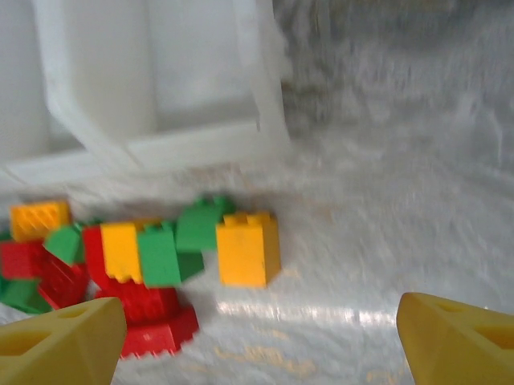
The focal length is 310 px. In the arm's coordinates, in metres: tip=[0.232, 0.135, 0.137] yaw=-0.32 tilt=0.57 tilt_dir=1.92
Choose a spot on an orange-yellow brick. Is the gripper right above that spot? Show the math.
Orange-yellow brick: at (249, 246)
Where the gripper would land: (329, 245)
Offset right in the picture ≈ -0.043 m
Offset up in the picture ≈ 0.003 m
Picture right, in the arm's axes = (cos(yaw), sin(yaw)) = (cos(-0.32), sin(-0.32)) = (0.949, -0.315)
Picture up, in the arm's axes = (-sin(yaw), cos(yaw)) = (0.315, 0.949)
Move = offset right × picture right + offset up × picture up = -0.043 × (0.949, -0.315) + 0.003 × (0.315, 0.949) = (-0.040, 0.016) m
New position = tip + move = (0.232, 0.135) + (-0.040, 0.016) = (0.192, 0.151) m
Length of the move = √((-0.040)² + 0.016²) = 0.043 m
Lined up (within 0.02 m)? 0.043 ≥ 0.02, so no
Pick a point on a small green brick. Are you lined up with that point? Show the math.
Small green brick: at (198, 220)
Where the gripper would land: (329, 245)
Offset right in the picture ≈ -0.082 m
Offset up in the picture ≈ 0.017 m
Picture right, in the arm's axes = (cos(yaw), sin(yaw)) = (cos(-0.32), sin(-0.32)) = (0.949, -0.315)
Picture up, in the arm's axes = (-sin(yaw), cos(yaw)) = (0.315, 0.949)
Move = offset right × picture right + offset up × picture up = -0.082 × (0.949, -0.315) + 0.017 × (0.315, 0.949) = (-0.072, 0.042) m
New position = tip + move = (0.232, 0.135) + (-0.072, 0.042) = (0.160, 0.177) m
Length of the move = √((-0.072)² + 0.042²) = 0.083 m
Lined up (within 0.02 m)? 0.083 ≥ 0.02, so no
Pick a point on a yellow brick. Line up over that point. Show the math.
Yellow brick: at (33, 220)
Where the gripper would land: (329, 245)
Offset right in the picture ≈ -0.268 m
Offset up in the picture ≈ 0.012 m
Picture right, in the arm's axes = (cos(yaw), sin(yaw)) = (cos(-0.32), sin(-0.32)) = (0.949, -0.315)
Picture up, in the arm's axes = (-sin(yaw), cos(yaw)) = (0.315, 0.949)
Move = offset right × picture right + offset up × picture up = -0.268 × (0.949, -0.315) + 0.012 × (0.315, 0.949) = (-0.251, 0.096) m
New position = tip + move = (0.232, 0.135) + (-0.251, 0.096) = (-0.019, 0.231) m
Length of the move = √((-0.251)² + 0.096²) = 0.269 m
Already lined up (within 0.02 m)? 0.269 ≥ 0.02, so no
